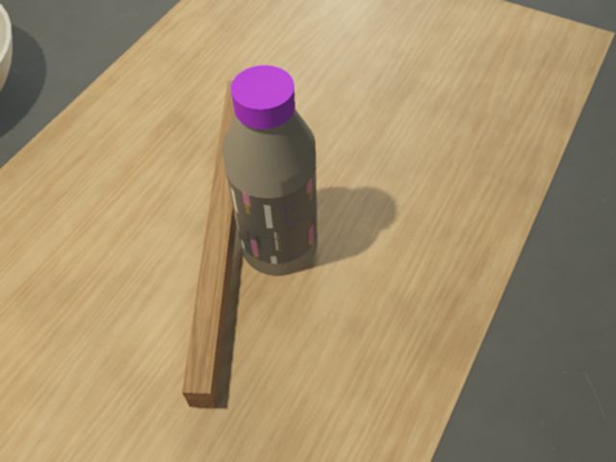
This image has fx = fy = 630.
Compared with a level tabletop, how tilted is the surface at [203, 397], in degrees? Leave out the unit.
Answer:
89
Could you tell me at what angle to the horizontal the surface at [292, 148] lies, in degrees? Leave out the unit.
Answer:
66
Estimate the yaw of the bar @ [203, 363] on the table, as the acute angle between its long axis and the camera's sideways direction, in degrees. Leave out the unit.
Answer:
88
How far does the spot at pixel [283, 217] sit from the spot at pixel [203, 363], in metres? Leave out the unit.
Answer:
0.09
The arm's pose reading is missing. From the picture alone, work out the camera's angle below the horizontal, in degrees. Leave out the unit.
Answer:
55
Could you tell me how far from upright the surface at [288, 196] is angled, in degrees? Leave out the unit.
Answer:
1
